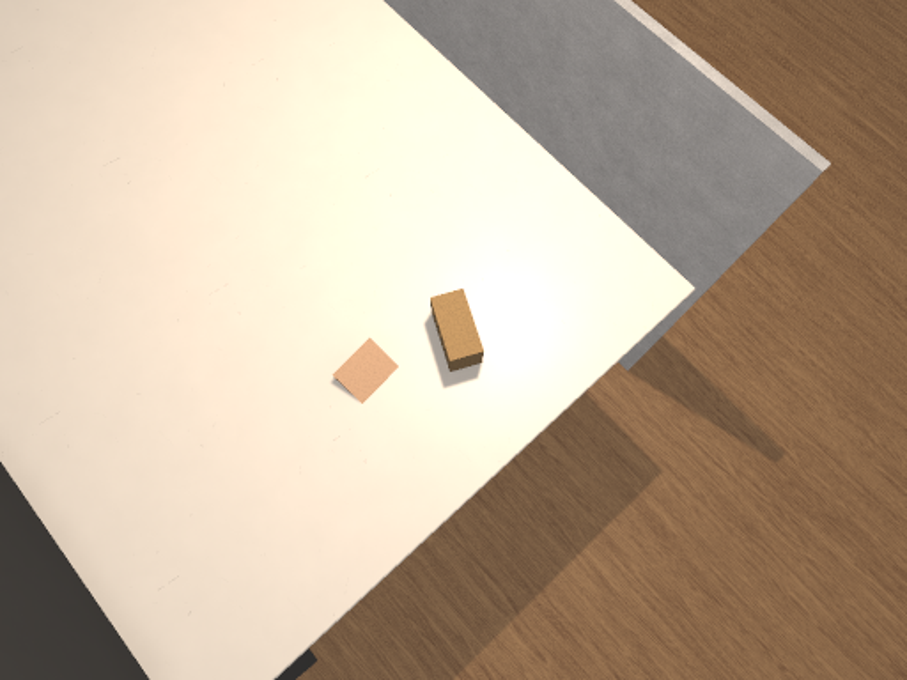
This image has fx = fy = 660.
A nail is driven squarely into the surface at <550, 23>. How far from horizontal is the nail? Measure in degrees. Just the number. 0
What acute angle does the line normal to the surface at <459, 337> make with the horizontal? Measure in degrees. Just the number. 90
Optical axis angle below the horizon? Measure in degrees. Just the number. 72
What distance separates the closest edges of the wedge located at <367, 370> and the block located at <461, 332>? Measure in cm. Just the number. 8.1
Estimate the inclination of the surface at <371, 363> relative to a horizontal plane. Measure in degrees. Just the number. 17
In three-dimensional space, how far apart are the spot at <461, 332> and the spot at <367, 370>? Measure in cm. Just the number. 17.7
